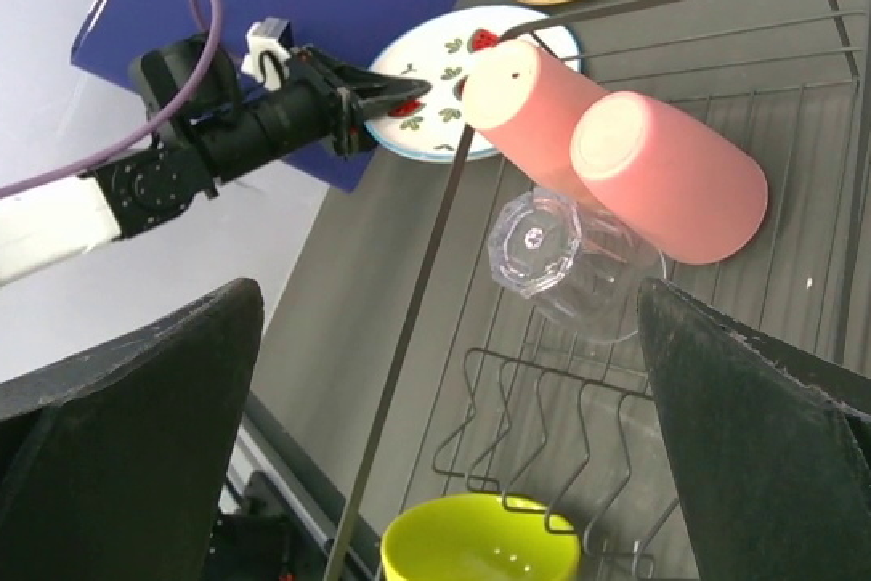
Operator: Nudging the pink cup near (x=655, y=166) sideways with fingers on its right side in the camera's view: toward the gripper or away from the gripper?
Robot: toward the gripper
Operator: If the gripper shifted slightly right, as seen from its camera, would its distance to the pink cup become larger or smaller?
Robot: smaller
